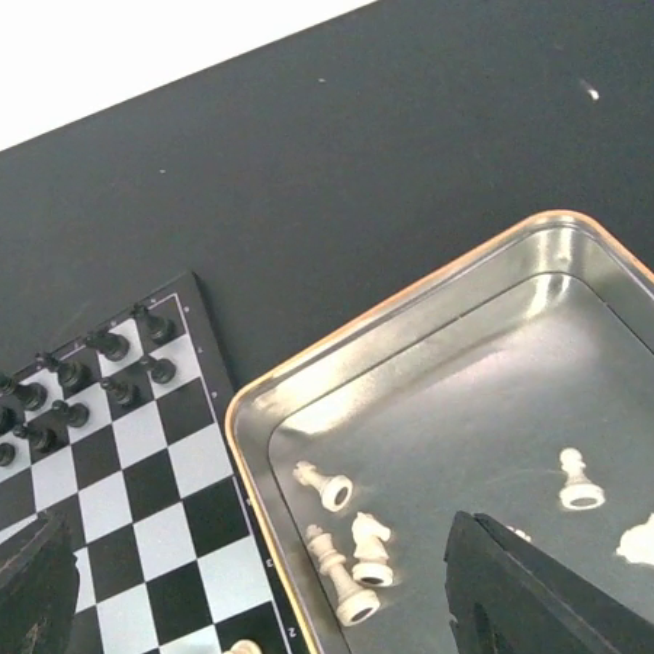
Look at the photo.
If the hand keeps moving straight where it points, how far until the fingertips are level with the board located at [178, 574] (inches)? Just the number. 5.3
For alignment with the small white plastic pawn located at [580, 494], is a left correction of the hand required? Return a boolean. false
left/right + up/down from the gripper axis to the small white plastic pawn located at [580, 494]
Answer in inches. right by 5.4, down by 3.4
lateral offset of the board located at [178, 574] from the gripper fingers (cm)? left by 3.9
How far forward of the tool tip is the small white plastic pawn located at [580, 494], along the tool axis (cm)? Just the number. 11.9
